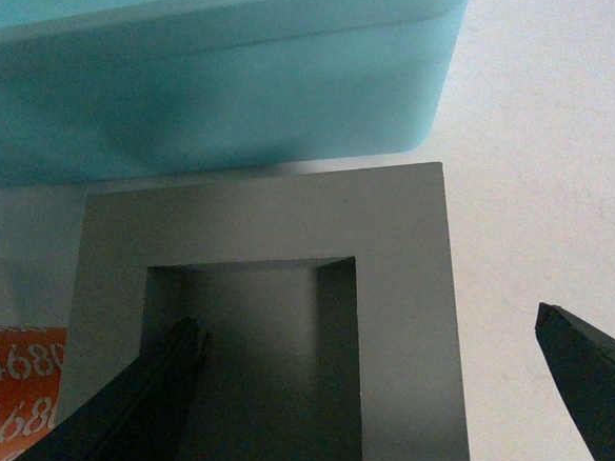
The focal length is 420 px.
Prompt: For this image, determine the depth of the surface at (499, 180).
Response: About 16.7 centimetres from the camera.

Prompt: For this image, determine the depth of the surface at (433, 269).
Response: About 8.6 centimetres from the camera.

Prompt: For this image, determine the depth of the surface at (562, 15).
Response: About 17.8 centimetres from the camera.

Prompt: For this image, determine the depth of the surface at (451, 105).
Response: About 18.0 centimetres from the camera.

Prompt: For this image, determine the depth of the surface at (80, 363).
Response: About 9.8 centimetres from the camera.

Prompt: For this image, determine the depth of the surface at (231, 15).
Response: About 9.0 centimetres from the camera.

